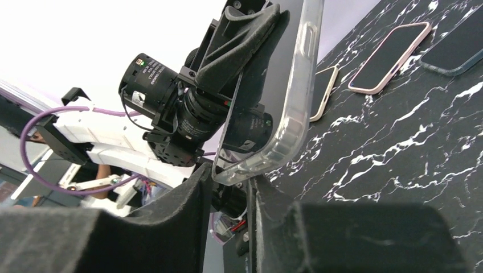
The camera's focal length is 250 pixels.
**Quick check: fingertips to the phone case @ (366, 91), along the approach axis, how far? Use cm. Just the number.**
25.8

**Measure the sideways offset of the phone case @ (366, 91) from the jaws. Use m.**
right by 0.231

